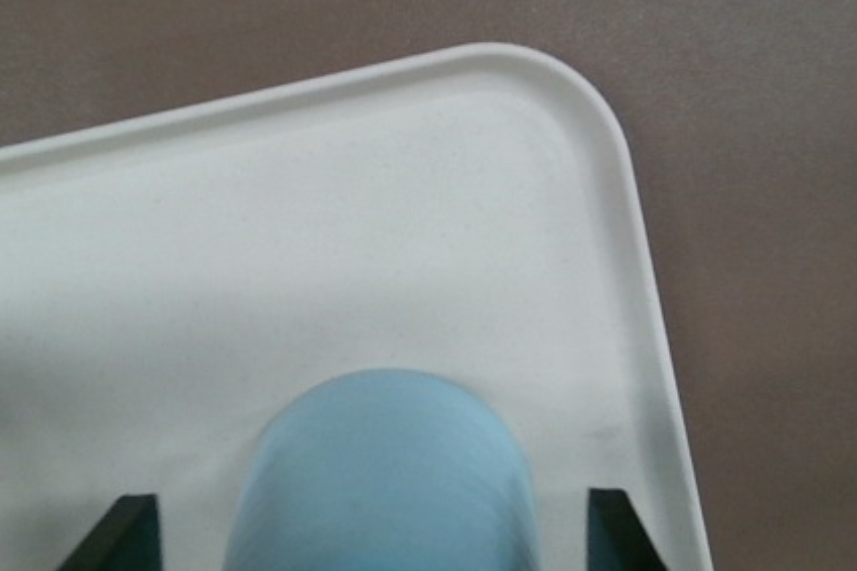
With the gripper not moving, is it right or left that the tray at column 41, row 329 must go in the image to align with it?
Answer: right
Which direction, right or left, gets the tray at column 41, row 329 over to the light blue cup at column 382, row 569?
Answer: right
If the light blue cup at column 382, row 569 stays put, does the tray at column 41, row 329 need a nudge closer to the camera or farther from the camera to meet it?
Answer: closer
